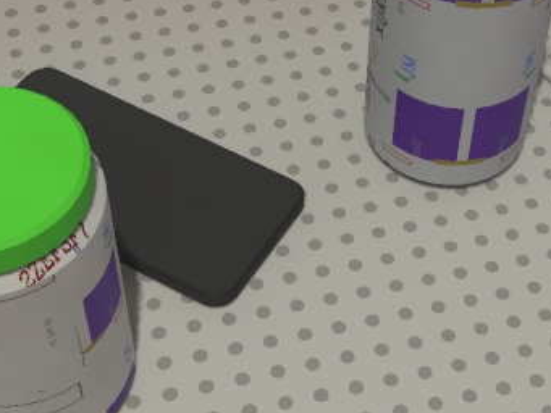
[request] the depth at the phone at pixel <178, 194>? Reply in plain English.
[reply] Somewhere near 0.553 m.
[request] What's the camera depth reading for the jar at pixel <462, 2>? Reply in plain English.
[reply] Approximately 0.470 m.
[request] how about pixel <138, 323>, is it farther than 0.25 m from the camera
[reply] Yes.
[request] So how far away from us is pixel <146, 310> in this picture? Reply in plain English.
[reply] About 0.527 m.
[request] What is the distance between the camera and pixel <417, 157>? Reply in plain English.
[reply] That's 0.549 m.
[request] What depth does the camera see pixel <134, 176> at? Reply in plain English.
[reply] Roughly 0.560 m.
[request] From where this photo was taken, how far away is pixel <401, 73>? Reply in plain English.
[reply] About 0.516 m from the camera.
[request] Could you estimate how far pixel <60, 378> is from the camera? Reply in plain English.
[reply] Somewhere near 0.448 m.
